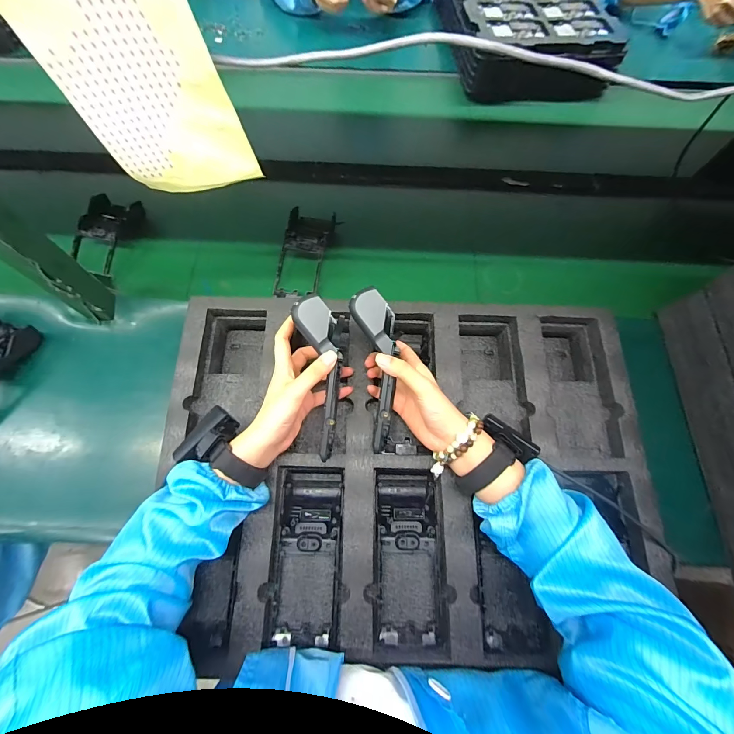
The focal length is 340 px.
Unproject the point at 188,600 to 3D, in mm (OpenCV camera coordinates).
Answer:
(-185, 242, 351)

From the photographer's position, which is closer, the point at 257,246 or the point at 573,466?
the point at 573,466

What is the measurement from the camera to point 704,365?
1.606 feet

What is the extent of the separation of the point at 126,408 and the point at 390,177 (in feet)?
2.063

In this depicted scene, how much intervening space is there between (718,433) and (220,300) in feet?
2.351

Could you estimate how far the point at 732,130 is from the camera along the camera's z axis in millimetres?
588

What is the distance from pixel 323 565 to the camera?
39.6 cm

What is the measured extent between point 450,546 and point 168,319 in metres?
0.532

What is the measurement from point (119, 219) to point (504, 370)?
0.698 meters

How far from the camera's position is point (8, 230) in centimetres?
37.6

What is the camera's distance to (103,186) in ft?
2.366

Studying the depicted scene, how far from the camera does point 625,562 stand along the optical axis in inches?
12.32

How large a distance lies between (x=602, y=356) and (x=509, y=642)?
371 mm

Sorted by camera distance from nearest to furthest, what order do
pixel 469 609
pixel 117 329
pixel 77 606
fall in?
pixel 77 606 → pixel 469 609 → pixel 117 329

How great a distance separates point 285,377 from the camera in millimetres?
380

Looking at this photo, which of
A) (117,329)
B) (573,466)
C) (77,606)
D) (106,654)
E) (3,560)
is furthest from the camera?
(3,560)

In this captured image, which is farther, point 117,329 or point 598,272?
point 598,272

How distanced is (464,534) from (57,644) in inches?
14.58

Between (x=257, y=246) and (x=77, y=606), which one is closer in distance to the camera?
(x=77, y=606)

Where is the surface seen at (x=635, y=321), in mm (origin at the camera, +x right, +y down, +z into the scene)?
(464, -78, 585)

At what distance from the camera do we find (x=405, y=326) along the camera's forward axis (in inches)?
19.89

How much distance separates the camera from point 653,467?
21.84 inches

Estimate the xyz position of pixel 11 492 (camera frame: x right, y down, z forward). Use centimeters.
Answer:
(-49.5, 17.5, 47.2)
